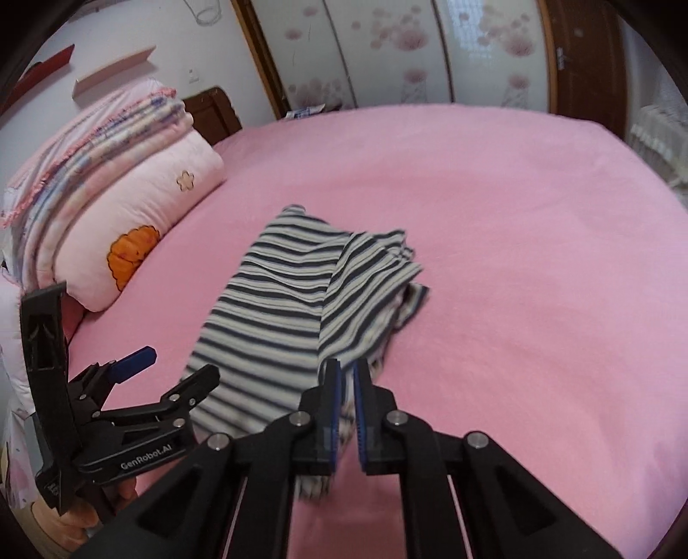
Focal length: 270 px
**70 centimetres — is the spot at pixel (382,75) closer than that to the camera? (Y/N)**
N

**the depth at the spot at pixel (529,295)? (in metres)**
0.243

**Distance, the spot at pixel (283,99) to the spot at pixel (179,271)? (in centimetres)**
187.4

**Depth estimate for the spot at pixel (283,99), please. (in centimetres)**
158.4

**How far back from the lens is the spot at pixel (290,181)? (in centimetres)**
61.0

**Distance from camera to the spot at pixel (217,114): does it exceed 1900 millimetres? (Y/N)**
N

